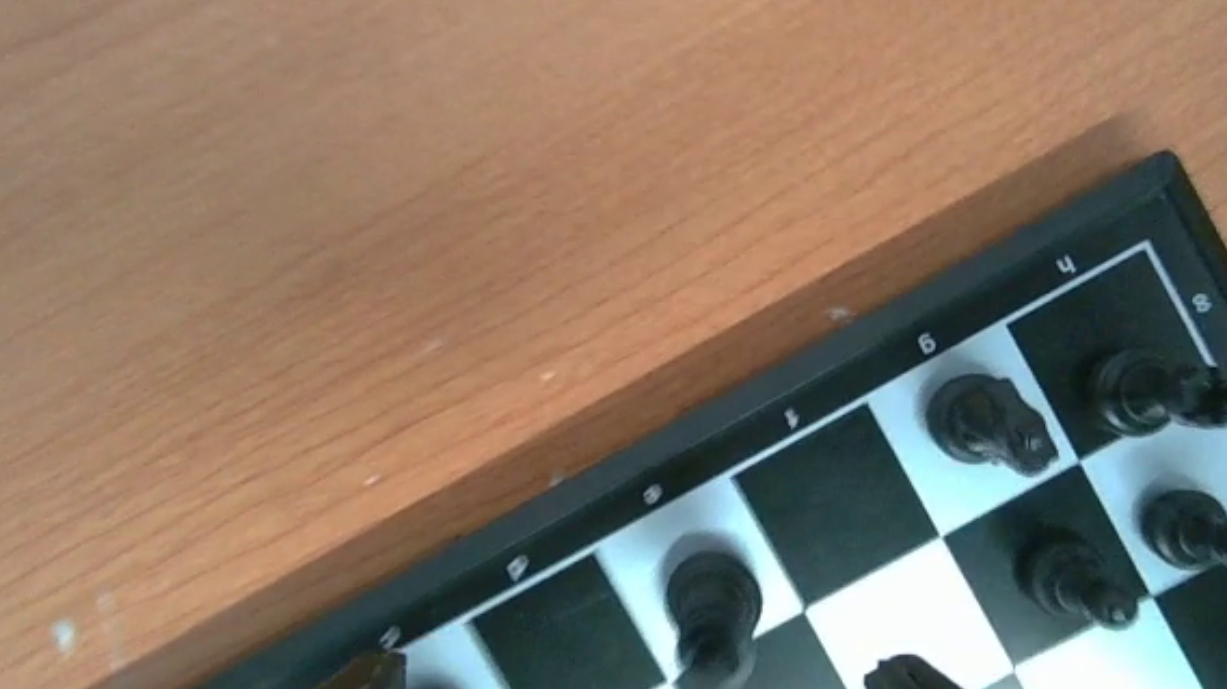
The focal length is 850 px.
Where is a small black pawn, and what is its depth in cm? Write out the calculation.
Position in the image: (1189, 528)
Edge pixels: (1207, 566), (1212, 497)
Apparent size = √((1212 − 1207)² + (566 − 497)²) = 69 px
Real size ≈ 1.3 cm
Distance from the camera = focal length × real size ÷ apparent size = 850 × 1.3 ÷ 69 = 16.0 cm
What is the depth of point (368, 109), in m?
0.189
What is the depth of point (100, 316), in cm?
19.4
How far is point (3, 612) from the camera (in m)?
0.199
